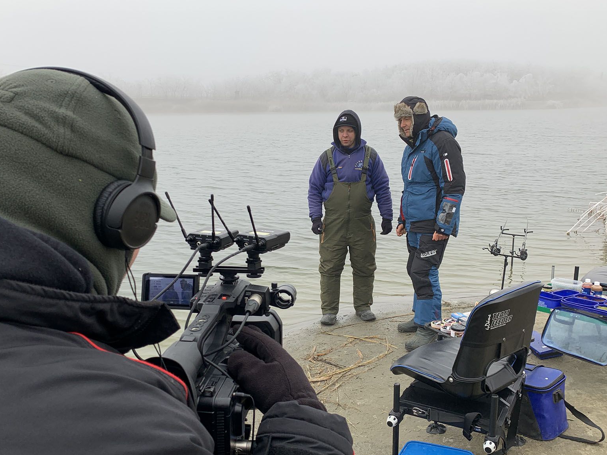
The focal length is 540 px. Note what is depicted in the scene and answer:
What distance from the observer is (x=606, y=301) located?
394 centimetres

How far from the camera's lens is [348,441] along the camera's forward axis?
1.15 meters

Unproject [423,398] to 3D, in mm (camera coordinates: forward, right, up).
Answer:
(2883, 637, -906)

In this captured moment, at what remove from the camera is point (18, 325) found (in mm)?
728

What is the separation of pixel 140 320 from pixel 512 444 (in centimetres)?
262

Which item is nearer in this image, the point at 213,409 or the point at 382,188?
the point at 213,409

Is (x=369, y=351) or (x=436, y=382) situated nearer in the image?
(x=436, y=382)

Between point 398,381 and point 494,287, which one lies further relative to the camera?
point 494,287

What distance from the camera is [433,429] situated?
331cm

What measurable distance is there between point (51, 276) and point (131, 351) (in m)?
0.38

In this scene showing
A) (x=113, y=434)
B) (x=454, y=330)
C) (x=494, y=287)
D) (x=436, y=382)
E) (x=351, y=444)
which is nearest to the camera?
(x=113, y=434)

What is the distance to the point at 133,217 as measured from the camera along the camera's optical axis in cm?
93

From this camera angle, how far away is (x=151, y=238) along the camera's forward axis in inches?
43.4

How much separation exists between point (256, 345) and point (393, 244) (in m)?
10.1

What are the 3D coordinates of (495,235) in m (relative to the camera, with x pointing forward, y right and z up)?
(12.59, 4.38, -0.18)

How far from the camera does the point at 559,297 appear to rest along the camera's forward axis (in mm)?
4117

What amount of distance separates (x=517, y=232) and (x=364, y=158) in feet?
28.4

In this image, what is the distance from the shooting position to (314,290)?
803cm

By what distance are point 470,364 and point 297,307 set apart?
4.63 meters

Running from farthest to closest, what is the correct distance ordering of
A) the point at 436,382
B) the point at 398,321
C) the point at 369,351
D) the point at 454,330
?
the point at 398,321 → the point at 369,351 → the point at 454,330 → the point at 436,382

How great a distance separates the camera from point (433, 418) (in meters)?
2.78

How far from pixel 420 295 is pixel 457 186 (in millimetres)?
1037

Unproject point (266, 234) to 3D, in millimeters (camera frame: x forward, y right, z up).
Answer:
(1724, -118, -22)
